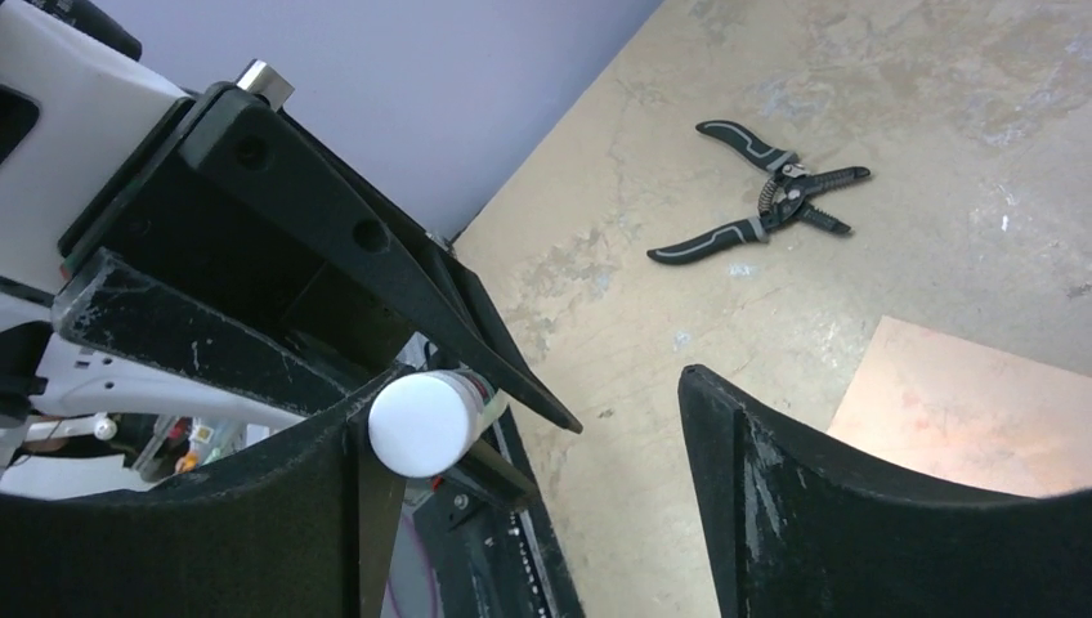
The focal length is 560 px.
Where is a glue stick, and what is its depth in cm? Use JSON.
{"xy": [438, 406], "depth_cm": 11.3}
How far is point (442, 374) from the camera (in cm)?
12.3
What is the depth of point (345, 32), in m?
0.558
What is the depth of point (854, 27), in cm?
42.5
